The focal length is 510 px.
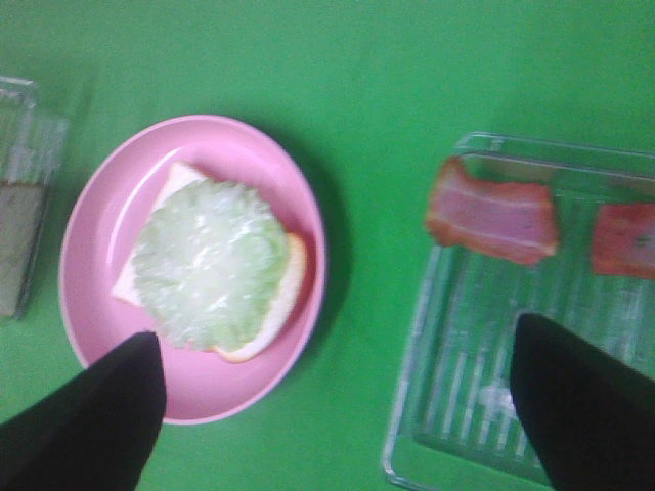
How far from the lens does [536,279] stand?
0.312 m

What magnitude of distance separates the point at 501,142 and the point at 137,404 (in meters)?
0.278

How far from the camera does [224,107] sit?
1.271 feet

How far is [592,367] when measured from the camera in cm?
9.5

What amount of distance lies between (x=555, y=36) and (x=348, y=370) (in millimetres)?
251

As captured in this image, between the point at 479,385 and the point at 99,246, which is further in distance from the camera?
the point at 99,246

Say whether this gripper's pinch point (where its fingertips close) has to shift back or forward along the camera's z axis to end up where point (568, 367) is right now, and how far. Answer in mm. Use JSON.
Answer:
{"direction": "back", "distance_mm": 23}

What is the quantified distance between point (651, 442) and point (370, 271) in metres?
0.270

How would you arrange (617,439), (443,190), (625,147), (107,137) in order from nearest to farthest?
(617,439) < (443,190) < (625,147) < (107,137)

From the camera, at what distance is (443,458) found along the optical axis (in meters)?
0.323

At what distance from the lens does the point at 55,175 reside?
1.412 ft

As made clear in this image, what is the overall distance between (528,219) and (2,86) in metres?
0.423

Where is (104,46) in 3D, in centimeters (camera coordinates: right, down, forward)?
(-18.3, -14.9, 42.5)

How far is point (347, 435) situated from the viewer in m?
0.342

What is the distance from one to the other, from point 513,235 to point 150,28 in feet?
1.047

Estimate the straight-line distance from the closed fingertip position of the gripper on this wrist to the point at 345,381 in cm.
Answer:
23.6

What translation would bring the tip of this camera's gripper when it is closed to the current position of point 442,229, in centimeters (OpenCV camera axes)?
(6.1, -3.0, 15.1)

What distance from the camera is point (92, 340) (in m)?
0.371

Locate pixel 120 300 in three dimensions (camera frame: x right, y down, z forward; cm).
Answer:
(-15.6, 5.5, 38.7)

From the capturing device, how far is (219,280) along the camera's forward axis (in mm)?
343

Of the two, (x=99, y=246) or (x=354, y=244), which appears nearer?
(x=354, y=244)

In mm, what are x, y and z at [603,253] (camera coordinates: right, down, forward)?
(158, 15, 295)

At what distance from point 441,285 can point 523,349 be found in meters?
0.218

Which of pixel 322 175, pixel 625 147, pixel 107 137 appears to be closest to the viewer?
pixel 625 147

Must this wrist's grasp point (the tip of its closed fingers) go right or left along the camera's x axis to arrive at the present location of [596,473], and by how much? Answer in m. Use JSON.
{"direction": "right", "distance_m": 0.045}

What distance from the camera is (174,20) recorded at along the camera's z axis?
0.407 meters

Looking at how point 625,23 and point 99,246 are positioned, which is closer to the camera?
point 625,23
